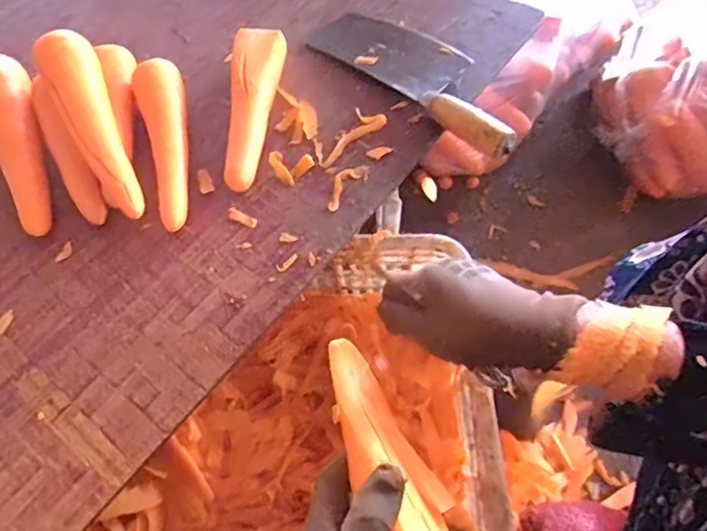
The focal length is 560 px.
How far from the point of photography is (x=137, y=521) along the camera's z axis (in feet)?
1.752

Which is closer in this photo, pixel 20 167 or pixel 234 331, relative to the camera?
pixel 234 331

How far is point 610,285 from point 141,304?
1.576 feet

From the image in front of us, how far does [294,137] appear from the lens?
1.824 feet

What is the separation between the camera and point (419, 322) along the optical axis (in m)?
0.395

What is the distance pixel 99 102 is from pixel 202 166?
0.357 feet

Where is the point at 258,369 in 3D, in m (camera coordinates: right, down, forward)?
(-0.109, 0.118, 0.637)

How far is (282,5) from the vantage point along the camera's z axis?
65.3 cm

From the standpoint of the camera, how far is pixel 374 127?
1.816 feet

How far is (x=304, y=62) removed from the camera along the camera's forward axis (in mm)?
607

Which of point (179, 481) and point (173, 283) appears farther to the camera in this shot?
point (179, 481)

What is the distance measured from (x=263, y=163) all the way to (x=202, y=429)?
273 mm

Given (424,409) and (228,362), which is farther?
(424,409)

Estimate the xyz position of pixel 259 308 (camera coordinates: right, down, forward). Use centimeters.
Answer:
(-8.0, 3.6, 47.3)

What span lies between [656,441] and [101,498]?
0.384 m

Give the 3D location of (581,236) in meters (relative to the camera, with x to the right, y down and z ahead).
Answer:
(0.362, -0.046, 0.899)

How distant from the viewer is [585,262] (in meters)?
0.867

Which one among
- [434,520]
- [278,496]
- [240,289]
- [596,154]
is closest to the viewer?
[434,520]

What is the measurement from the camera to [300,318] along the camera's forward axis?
2.191ft

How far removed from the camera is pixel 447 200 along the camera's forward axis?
0.930 metres

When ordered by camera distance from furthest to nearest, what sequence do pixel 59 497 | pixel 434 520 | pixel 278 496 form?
pixel 278 496 → pixel 59 497 → pixel 434 520

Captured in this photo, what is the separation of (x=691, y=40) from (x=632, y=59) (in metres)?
0.093

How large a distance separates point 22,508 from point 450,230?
68.5 centimetres
